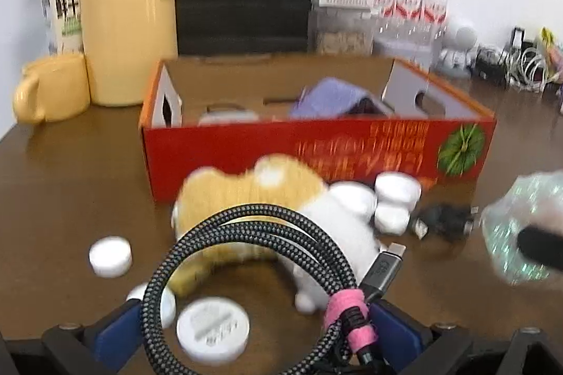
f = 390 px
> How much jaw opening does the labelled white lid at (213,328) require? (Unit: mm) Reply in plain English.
40 mm or so.
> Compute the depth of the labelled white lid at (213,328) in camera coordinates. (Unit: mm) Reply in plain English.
Roughly 208 mm.
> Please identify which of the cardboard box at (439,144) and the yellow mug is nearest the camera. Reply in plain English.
The cardboard box is closest.
